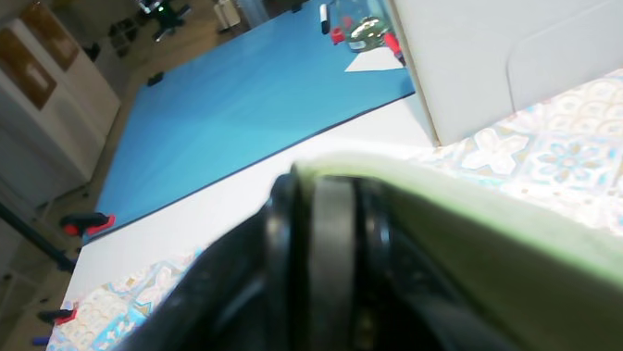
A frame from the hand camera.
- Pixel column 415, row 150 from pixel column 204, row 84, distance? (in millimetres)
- The 3D distance between pixel column 415, row 150 and pixel column 204, row 84 comes to 772 millimetres.
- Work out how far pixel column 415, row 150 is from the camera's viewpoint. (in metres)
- Pixel column 415, row 150 sits 0.715 metres from the camera.
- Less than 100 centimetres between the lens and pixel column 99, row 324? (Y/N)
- Y
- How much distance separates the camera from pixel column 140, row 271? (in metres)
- The distance from the camera to pixel column 140, row 271 is 0.798 metres.
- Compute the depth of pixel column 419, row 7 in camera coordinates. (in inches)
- The distance from the camera to pixel column 419, row 7 is 23.0 inches.
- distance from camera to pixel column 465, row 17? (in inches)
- From the viewpoint of this photo, pixel column 465, row 17 is 23.3 inches away.
